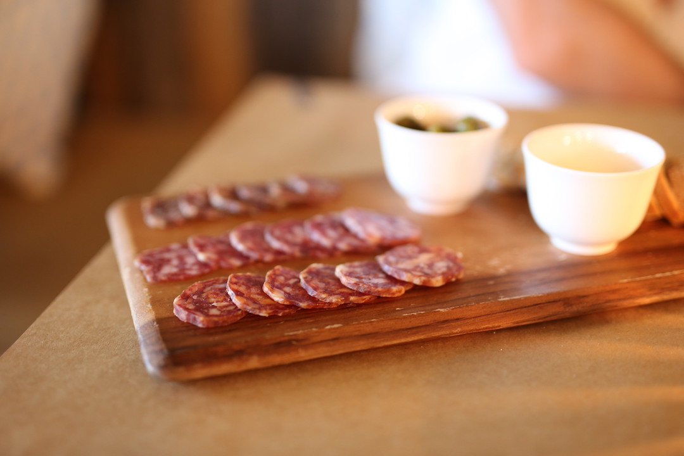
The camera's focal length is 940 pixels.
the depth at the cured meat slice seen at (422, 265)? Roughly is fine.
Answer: 0.48 m.
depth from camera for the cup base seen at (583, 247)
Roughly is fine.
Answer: 0.50 m.
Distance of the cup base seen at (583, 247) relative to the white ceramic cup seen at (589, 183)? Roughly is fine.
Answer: 0.05 m.
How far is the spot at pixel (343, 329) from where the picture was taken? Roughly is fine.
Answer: 0.44 m.
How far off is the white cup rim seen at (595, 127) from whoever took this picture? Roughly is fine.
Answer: 0.52 m.
